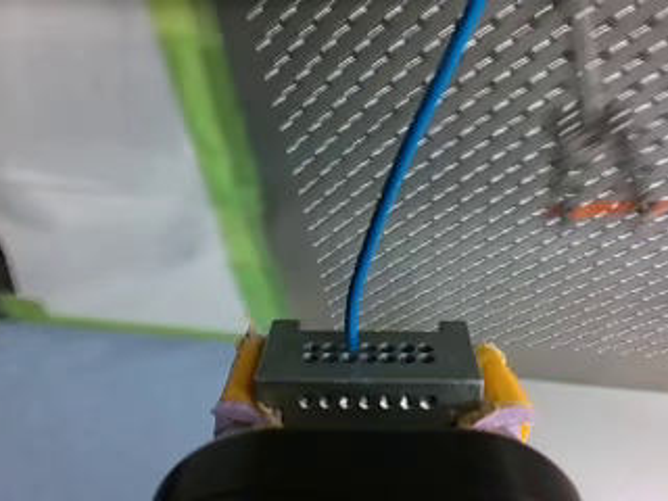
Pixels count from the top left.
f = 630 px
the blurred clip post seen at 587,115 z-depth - 0.372 metres.
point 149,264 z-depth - 0.590 metres.
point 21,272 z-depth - 0.667 metres.
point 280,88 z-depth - 0.402 metres.
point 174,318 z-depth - 0.661 metres.
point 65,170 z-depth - 0.521 metres.
